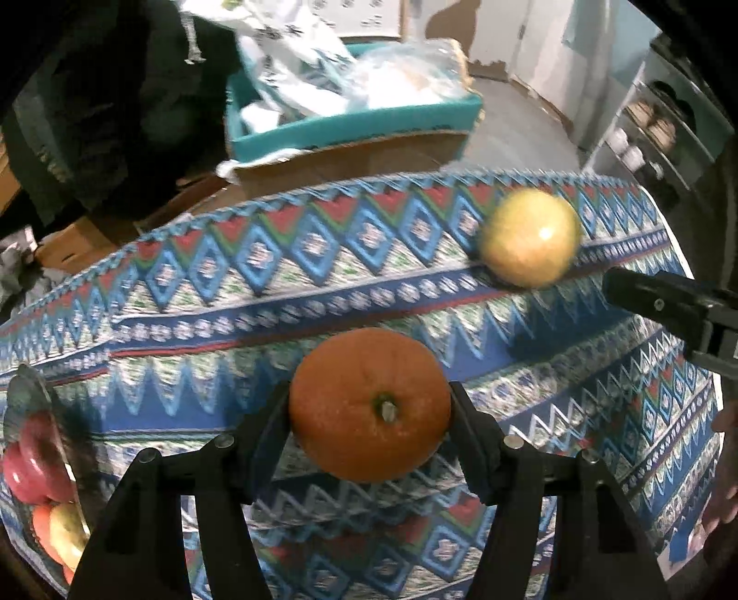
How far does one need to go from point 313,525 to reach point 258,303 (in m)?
0.135

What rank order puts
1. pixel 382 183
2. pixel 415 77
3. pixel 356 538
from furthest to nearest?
1. pixel 415 77
2. pixel 382 183
3. pixel 356 538

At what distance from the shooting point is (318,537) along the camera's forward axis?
11.9 centimetres

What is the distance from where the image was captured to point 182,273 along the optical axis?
0.159m

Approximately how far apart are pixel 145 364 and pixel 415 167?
0.417m

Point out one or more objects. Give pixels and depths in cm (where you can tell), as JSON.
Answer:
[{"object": "dark jacket", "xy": [101, 93]}, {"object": "glass bowl", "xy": [27, 396]}, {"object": "yellow-green pear", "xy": [530, 237], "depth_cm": 13.7}, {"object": "cardboard box", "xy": [350, 161], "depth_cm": 33.7}, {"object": "patterned tablecloth", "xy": [230, 286], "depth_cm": 16.2}, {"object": "teal box", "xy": [350, 120], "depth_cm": 27.7}]

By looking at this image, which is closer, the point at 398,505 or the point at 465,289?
the point at 398,505

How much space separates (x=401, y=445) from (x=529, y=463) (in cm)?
4.1

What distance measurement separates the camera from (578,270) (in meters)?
0.191

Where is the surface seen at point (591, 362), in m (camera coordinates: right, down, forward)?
(0.174, 0.040, 0.167)

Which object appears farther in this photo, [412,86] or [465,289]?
[412,86]

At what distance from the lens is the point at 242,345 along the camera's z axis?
0.153 meters

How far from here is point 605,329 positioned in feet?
0.576

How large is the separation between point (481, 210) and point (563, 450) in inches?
7.22

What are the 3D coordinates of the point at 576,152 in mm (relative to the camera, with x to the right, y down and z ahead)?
(960, -729, 877)

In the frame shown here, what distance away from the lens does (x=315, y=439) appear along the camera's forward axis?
8.6cm

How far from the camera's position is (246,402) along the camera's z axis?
0.468ft

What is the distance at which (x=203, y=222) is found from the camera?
0.167 meters
